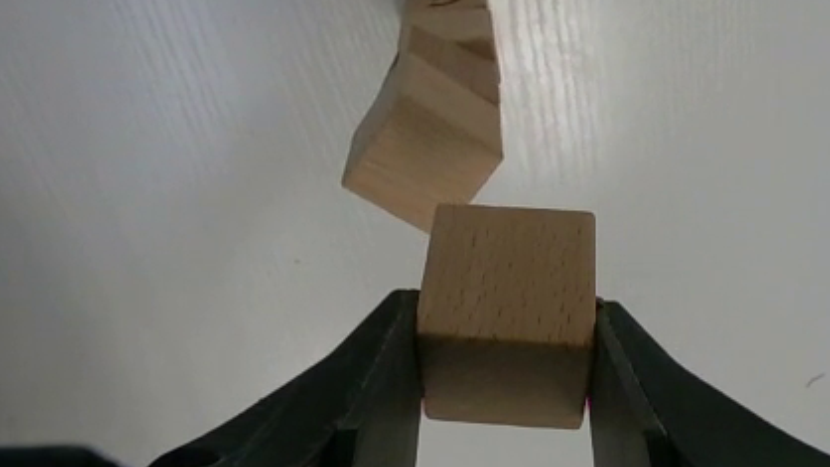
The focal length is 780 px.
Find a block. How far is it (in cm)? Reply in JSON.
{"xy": [507, 309], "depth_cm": 12.7}
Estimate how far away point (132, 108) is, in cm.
30.4
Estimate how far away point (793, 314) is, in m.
0.381
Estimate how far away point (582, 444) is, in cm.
42.0
